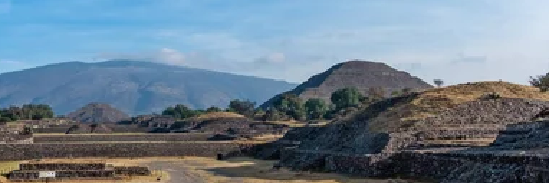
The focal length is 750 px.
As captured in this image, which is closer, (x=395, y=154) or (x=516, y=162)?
(x=516, y=162)

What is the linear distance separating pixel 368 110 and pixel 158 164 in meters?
16.3

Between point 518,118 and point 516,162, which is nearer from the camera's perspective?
point 516,162

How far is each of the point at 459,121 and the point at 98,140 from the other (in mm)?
40147

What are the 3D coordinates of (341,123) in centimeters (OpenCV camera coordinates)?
(514, 243, 5731)

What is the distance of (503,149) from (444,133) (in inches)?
391

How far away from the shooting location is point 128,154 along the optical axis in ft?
202

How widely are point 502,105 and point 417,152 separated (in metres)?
15.7

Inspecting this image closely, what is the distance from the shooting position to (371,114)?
55.1 m

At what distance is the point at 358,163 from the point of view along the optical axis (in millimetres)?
40274

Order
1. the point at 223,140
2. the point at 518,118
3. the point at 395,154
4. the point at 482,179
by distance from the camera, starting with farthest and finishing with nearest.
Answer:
the point at 223,140
the point at 518,118
the point at 395,154
the point at 482,179

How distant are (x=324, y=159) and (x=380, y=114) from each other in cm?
928

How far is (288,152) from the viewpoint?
53.2 m

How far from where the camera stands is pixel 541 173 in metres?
26.2

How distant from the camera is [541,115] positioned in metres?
44.2

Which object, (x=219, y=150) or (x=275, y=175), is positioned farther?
(x=219, y=150)

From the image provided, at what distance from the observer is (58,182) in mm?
37842

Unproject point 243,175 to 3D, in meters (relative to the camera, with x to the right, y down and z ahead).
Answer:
(-1.81, 4.89, 43.76)

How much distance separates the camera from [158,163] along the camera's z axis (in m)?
54.6

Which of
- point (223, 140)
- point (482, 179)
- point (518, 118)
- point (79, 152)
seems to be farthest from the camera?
point (223, 140)

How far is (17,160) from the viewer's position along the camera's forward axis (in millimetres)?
58122

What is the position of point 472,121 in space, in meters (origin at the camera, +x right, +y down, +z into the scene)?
(12.87, 1.97, 48.45)

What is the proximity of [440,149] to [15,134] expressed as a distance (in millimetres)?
47785
